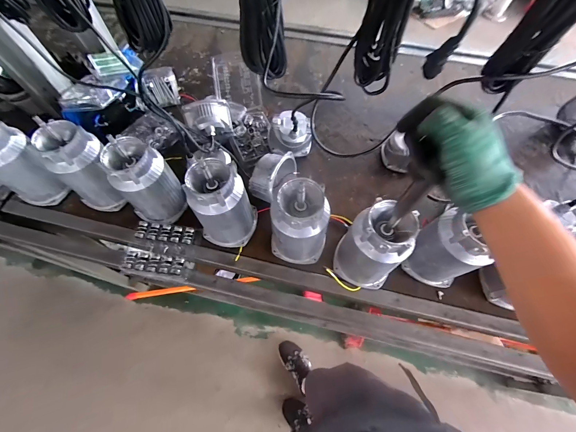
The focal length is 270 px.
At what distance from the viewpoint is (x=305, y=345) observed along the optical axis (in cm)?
132.0

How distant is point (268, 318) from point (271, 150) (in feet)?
3.05

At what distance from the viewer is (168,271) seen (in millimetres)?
624

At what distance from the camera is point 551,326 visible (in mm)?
269

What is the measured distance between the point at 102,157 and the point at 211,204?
24.7 cm

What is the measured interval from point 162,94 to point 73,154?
0.46 m

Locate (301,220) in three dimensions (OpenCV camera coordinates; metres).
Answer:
(0.024, 0.008, 0.487)

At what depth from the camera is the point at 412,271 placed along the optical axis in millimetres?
634

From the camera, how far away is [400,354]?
1.27 metres

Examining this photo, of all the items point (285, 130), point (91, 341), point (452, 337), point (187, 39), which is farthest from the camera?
point (91, 341)

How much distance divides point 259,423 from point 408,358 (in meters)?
0.77

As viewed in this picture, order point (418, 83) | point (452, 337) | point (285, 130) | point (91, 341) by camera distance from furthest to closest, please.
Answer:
point (91, 341) > point (418, 83) > point (285, 130) > point (452, 337)

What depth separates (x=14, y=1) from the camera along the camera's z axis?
22.07 inches

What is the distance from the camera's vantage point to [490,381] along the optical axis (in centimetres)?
123.9

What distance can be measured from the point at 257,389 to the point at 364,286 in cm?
97.9

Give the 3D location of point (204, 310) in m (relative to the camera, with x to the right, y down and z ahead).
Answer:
(-0.441, 0.498, 1.397)

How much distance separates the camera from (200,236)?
684 millimetres

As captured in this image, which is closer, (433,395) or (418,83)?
(418,83)

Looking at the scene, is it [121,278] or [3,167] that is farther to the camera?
[121,278]

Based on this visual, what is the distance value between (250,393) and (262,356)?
167 millimetres

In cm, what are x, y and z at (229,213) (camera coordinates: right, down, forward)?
(-12.2, -0.4, 55.2)

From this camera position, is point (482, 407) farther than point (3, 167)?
Yes

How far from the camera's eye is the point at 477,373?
1.26 m
